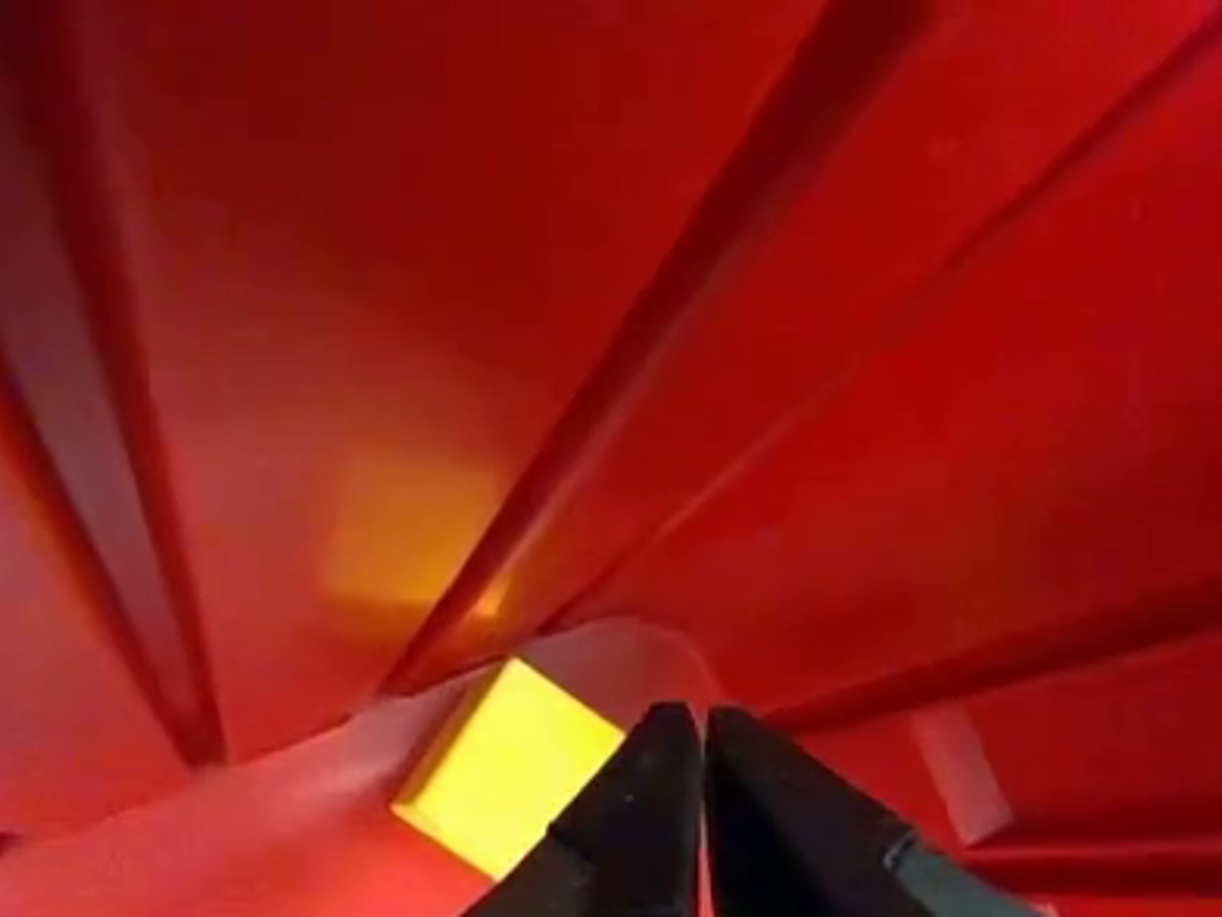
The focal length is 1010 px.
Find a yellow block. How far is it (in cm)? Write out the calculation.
Position in the image: (519, 750)
Opposite edges: (450, 848), (562, 691)
Span in the image = sqrt((562 - 450)^2 + (848 - 691)^2) = 193 px
Physical span: about 3.1 cm
Distance from the camera = focal length * physical span / span in the image = 1010 * 3.1 / 193 = 16.2 cm
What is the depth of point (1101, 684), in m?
0.13
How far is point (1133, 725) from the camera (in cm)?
13.3
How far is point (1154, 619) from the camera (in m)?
0.12
